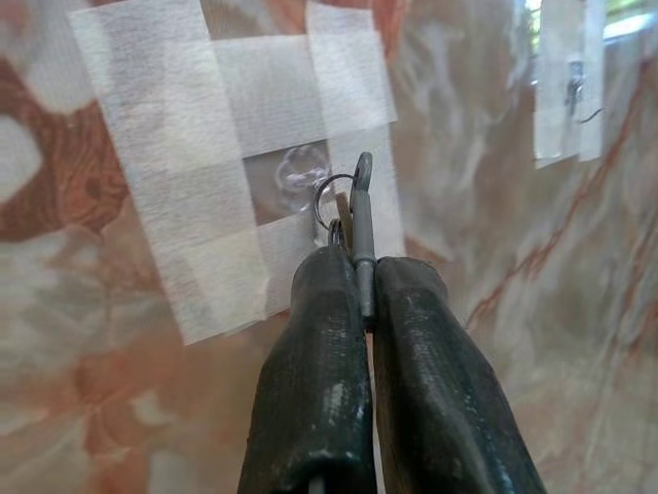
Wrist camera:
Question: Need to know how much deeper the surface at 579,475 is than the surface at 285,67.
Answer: 11.8 inches.

